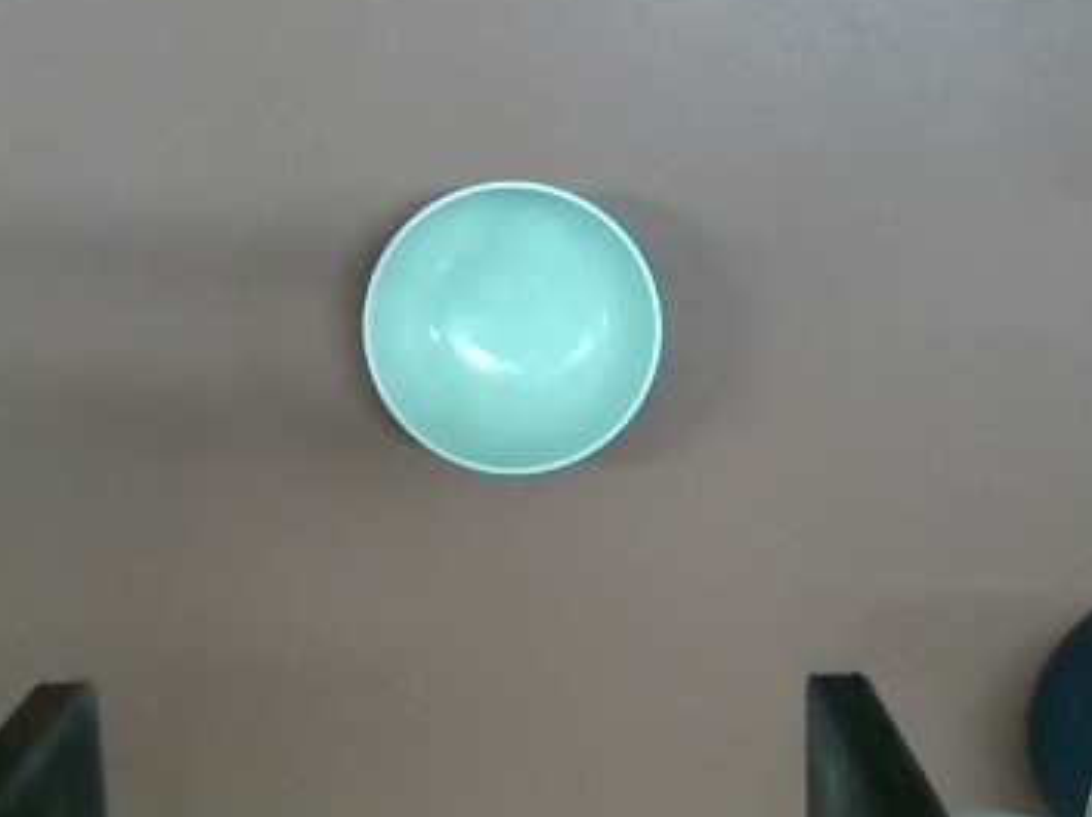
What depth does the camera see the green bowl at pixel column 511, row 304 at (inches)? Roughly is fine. 23 in
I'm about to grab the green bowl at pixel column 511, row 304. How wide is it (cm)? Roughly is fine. 14 cm
